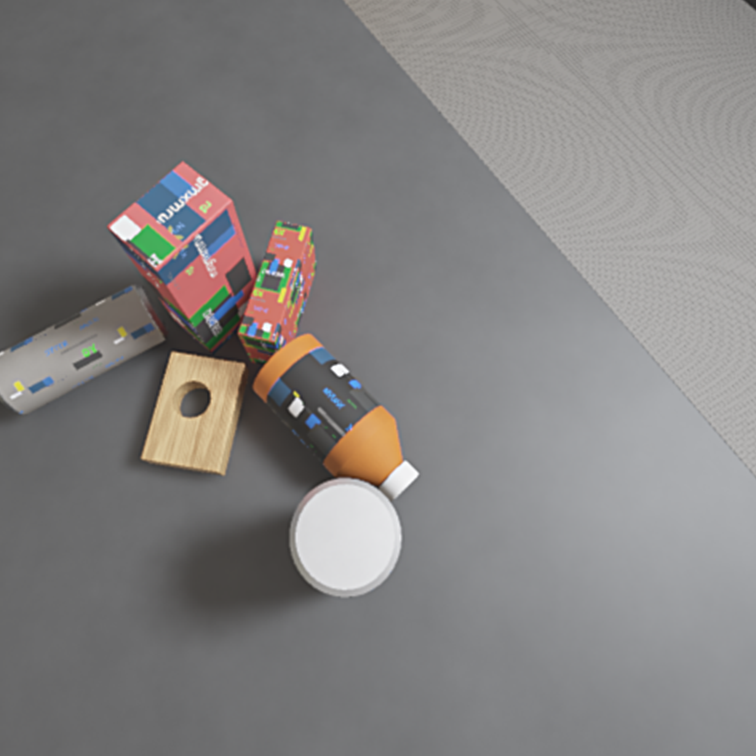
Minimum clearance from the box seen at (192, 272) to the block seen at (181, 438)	9 millimeters
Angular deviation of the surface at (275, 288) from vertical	90°
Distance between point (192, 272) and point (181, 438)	146 millimeters
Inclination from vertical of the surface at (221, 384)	90°
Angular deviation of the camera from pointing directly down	17°
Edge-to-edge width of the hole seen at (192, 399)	31 millimeters
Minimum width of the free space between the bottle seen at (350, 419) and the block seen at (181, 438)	15 millimeters
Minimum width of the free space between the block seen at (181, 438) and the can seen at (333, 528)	78 millimeters
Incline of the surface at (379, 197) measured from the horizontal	0°
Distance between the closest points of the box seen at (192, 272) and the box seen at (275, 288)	5 millimeters
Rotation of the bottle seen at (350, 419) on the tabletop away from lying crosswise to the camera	45°
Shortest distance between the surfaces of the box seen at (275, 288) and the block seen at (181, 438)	8 millimeters
